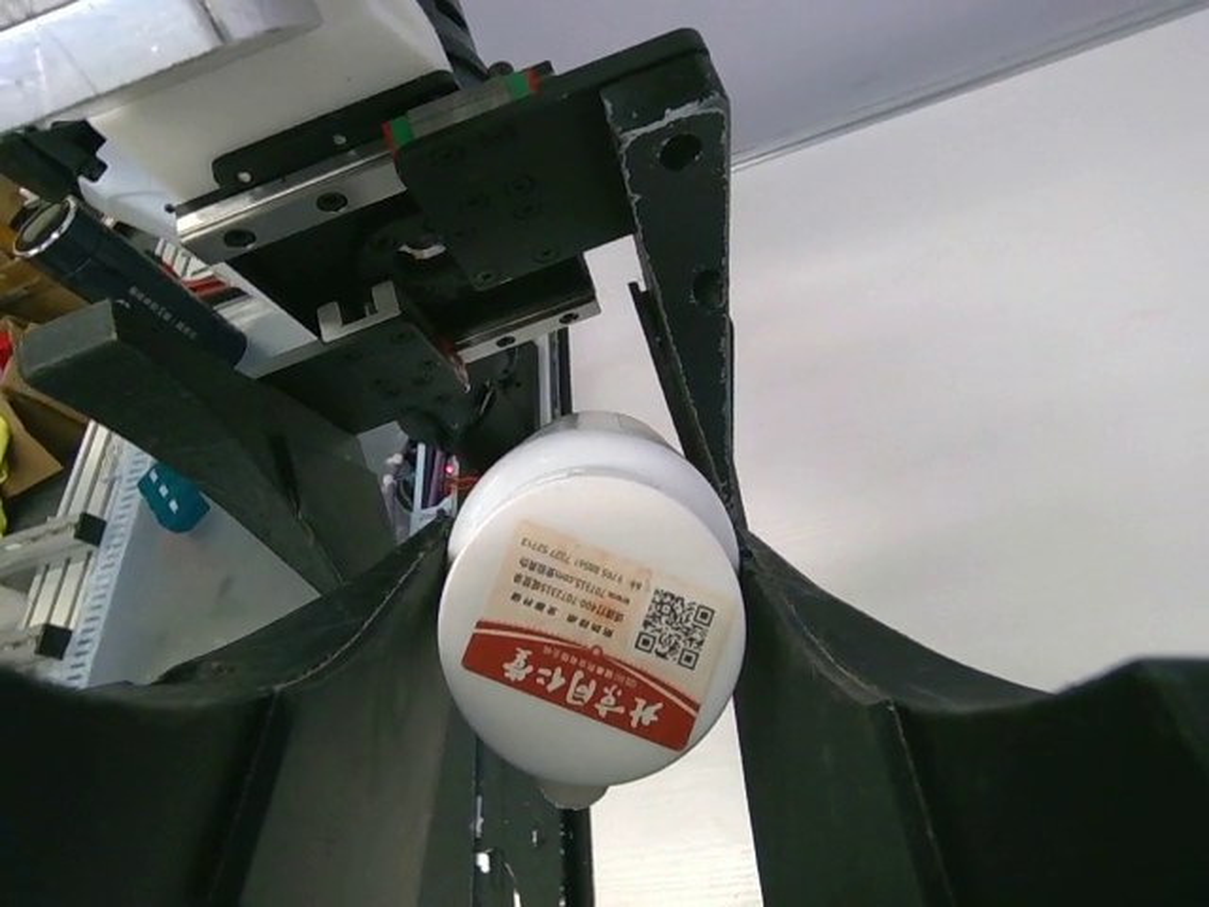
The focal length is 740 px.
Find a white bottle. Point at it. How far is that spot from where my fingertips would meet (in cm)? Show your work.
Where the fingertips would meet: at (593, 542), depth ≈ 14.9 cm
White bottle: at (594, 632), depth ≈ 10.5 cm
Forward = object depth − fingertip depth = 10.5 − 14.9 = -4.4 cm
Right of the fingertips ≈ 0.1 cm
Down from the fingertips ≈ 0.8 cm
Distance = √(forward² + right² + down²) = √((-4.4)² + 0.1² + 0.8²) = 4.5 cm
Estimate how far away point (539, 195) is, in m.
0.152
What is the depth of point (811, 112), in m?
0.713
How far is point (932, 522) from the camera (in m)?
0.455
